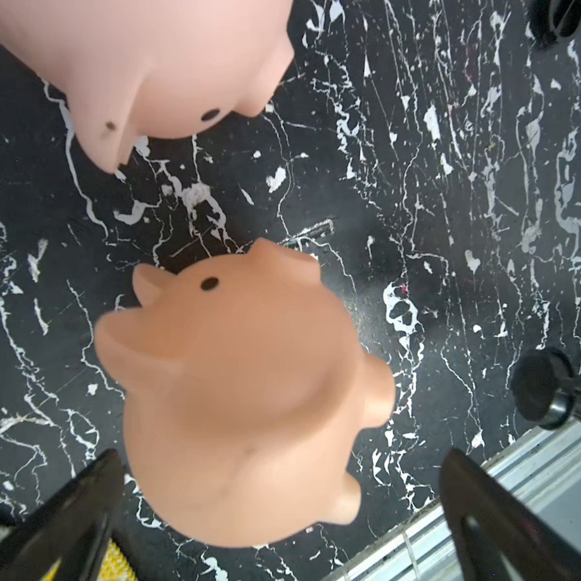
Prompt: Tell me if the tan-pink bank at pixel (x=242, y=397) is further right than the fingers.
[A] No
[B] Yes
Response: A

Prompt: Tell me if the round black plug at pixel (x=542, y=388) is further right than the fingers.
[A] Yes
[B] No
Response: A

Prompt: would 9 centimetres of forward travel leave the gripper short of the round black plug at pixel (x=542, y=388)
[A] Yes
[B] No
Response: B

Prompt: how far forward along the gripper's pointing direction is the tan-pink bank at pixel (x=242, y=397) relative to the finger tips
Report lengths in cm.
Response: 1.5 centimetres

